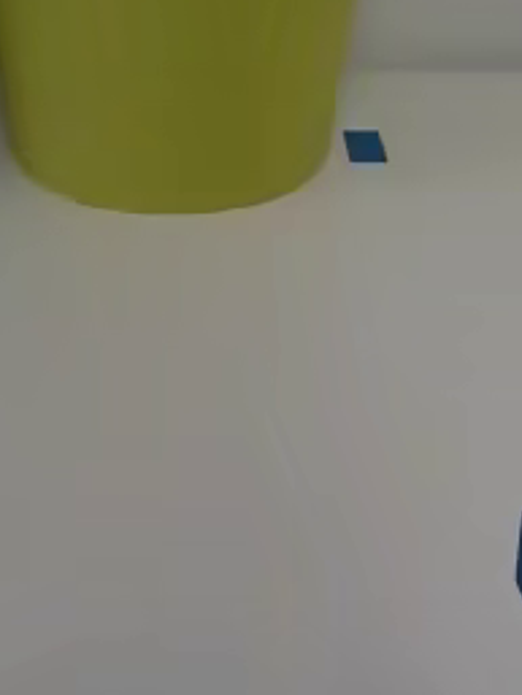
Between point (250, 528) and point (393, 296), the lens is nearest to point (250, 528).
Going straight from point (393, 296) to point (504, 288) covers 5 cm.
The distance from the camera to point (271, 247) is 44 cm.
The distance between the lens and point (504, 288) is 42 cm.
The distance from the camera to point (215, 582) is 29 cm.
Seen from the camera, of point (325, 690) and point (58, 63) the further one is point (58, 63).
